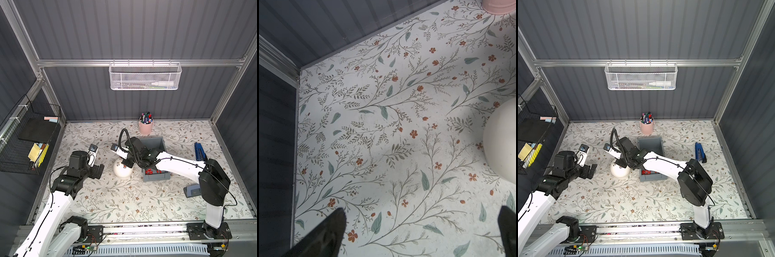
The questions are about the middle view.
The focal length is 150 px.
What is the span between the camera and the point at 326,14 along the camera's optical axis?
1.439 ft

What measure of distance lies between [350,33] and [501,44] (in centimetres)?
41.4

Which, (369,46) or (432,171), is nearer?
(432,171)

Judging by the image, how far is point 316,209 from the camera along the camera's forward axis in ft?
1.148

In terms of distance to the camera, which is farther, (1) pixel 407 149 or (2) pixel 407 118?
(2) pixel 407 118

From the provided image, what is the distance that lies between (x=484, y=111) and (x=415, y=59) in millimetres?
215

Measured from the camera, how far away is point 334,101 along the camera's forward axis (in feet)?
1.463

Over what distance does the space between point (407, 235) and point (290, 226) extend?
264 millimetres

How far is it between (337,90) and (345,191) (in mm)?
253

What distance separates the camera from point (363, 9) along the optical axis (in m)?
0.438

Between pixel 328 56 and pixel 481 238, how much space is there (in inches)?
23.12

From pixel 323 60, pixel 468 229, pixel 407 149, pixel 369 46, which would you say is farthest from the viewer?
pixel 323 60

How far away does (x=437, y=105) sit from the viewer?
31.9 cm

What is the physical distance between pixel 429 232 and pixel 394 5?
527mm

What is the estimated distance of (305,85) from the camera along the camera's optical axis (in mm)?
521

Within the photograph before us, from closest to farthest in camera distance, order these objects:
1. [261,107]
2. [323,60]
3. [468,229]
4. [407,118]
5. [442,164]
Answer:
[468,229] → [442,164] → [407,118] → [261,107] → [323,60]

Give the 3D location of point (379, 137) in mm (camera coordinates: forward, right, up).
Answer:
(349, -13, -19)

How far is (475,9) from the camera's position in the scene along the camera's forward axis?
0.370 meters

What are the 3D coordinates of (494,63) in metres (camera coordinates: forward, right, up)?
(0.296, 0.237, 0.135)

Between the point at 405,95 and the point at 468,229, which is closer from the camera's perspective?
the point at 468,229

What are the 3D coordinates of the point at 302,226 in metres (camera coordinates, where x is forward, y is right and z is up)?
(0.349, -0.165, -0.186)

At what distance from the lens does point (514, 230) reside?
0.066m

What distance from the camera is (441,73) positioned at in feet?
1.127
